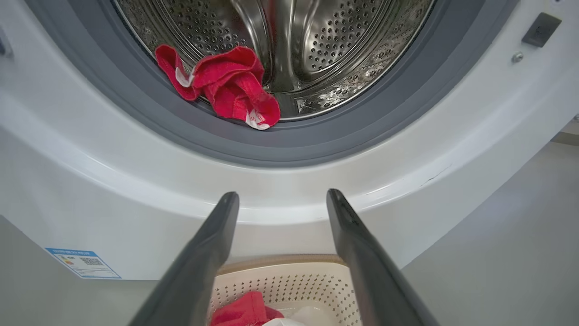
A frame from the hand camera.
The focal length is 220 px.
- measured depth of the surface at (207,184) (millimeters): 236
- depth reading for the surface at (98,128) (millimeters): 178
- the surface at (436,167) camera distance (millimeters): 228
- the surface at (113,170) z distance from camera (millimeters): 205
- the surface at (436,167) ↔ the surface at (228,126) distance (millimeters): 221
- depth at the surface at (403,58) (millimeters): 209
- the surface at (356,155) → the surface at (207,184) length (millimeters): 160
